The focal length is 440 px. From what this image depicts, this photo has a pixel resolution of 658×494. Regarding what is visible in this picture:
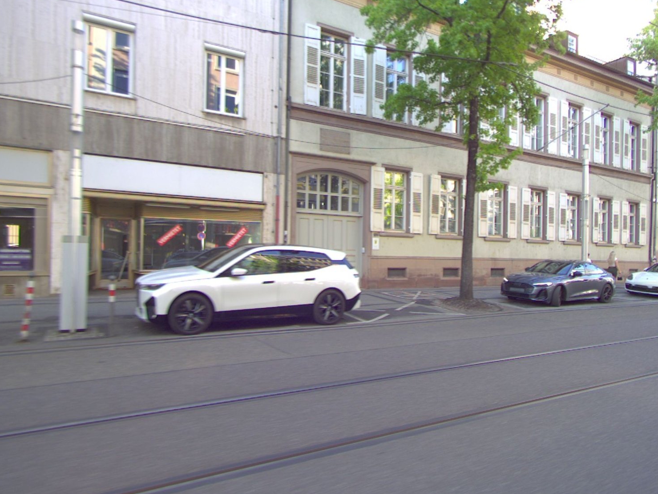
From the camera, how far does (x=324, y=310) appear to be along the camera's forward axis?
9.72 metres

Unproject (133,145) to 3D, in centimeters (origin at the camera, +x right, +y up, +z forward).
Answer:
(-559, 279, 1259)

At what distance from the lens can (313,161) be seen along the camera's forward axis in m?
15.5

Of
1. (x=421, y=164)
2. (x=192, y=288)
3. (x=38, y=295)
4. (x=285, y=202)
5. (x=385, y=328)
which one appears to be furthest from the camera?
(x=421, y=164)

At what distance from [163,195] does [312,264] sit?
584cm

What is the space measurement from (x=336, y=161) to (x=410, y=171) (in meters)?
3.43

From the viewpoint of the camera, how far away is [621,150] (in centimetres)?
2522

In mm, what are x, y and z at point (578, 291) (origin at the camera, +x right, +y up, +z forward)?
(8586, -1482, 14988)

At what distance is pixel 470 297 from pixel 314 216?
19.9ft

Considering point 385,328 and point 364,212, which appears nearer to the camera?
point 385,328

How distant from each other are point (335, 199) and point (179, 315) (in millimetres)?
11552

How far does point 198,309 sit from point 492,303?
9.21 m

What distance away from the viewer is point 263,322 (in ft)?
31.1

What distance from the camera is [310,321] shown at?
979cm

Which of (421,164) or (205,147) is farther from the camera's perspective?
(421,164)

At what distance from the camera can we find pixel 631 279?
18268 millimetres

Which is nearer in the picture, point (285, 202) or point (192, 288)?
point (192, 288)

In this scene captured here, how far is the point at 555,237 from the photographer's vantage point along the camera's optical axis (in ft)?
72.8

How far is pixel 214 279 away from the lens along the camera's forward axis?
8540mm

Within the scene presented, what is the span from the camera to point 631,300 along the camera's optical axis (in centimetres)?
1524

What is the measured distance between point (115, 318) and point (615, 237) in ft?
86.2

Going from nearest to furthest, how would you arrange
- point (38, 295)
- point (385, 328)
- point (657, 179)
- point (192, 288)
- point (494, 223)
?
point (192, 288)
point (385, 328)
point (38, 295)
point (494, 223)
point (657, 179)

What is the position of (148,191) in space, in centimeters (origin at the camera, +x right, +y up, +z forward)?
(-526, 155, 1283)
